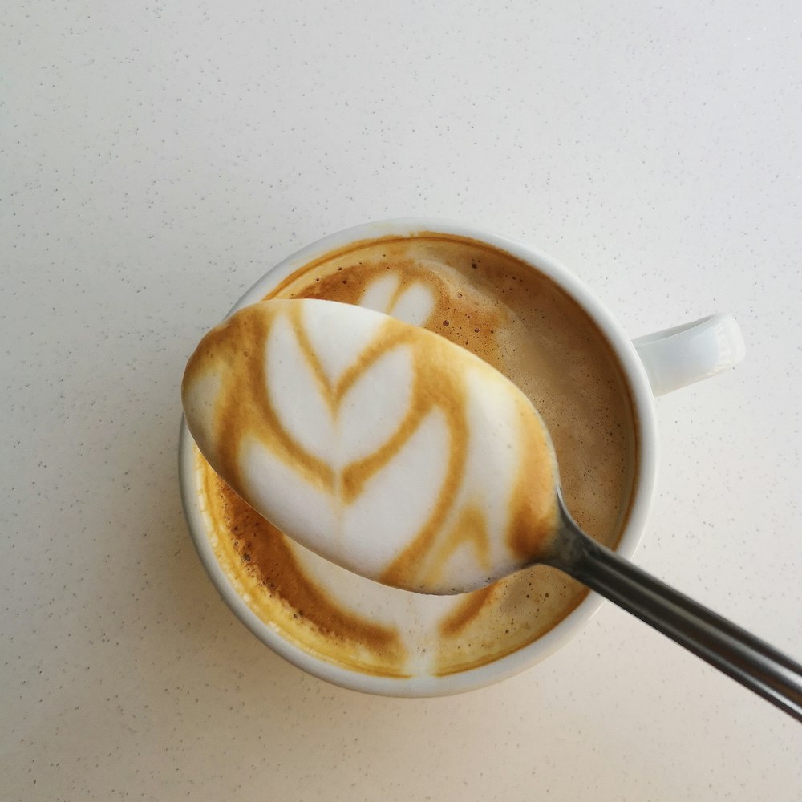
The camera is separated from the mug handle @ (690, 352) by 230 millimeters.
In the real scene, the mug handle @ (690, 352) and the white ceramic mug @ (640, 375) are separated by 11 millimeters, point to point.
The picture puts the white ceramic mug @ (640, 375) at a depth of 230 millimeters.
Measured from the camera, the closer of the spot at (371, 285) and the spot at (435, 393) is the spot at (435, 393).
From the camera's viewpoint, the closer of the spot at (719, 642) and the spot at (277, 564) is the spot at (719, 642).
